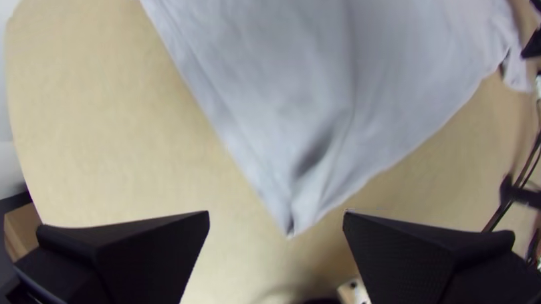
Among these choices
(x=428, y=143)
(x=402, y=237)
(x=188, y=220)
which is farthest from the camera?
(x=428, y=143)

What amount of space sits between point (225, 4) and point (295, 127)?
133 mm

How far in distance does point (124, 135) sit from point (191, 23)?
12.0 cm

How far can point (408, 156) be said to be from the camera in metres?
0.204

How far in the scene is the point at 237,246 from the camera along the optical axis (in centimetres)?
19.7

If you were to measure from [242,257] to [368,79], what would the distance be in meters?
0.203

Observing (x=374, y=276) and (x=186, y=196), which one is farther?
(x=186, y=196)

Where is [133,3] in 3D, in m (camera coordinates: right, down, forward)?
(-0.144, -0.157, 0.173)

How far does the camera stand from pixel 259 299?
203 mm

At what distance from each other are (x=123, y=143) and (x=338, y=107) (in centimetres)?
19.8

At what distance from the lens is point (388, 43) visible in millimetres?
194

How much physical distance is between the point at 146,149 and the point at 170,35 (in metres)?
0.107

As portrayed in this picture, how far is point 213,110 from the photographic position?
188 mm

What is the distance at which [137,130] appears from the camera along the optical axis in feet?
0.604

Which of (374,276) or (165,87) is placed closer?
(374,276)

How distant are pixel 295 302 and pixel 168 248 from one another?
0.196m

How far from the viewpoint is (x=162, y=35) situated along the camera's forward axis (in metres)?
0.178

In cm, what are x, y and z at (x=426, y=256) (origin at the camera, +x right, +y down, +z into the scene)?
(4.2, 2.8, 4.7)

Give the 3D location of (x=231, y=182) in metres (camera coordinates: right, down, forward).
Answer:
(-0.033, 0.026, 0.193)

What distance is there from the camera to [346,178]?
200mm

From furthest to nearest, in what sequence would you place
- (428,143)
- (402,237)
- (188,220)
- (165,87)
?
(428,143), (165,87), (188,220), (402,237)

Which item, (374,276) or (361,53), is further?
(361,53)

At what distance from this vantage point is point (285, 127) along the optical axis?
0.634 ft
